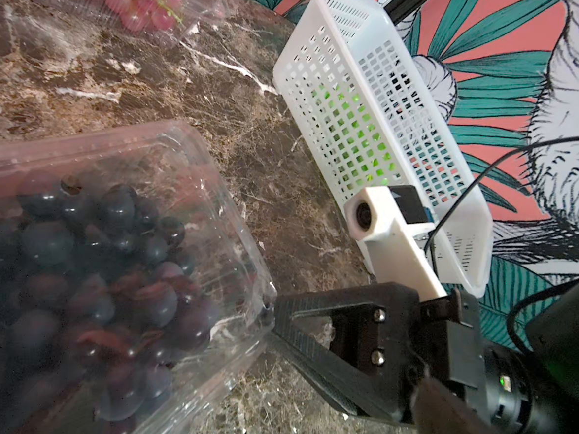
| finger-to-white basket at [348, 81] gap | 12 in |
